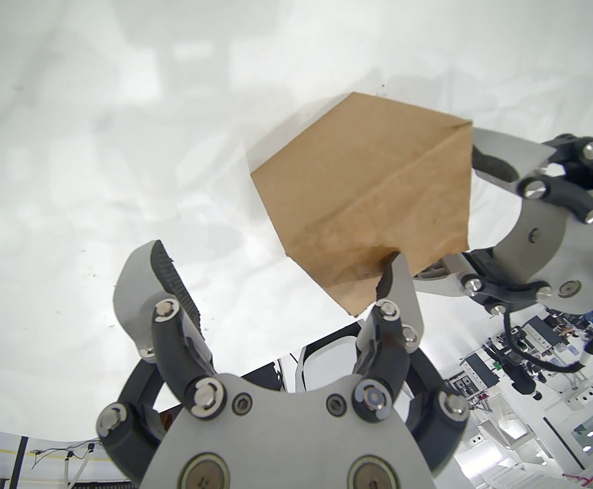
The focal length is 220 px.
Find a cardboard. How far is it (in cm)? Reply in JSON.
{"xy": [377, 178], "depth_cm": 8.8}
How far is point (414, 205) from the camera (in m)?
0.096
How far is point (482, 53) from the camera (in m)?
0.132
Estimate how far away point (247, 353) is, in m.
0.299
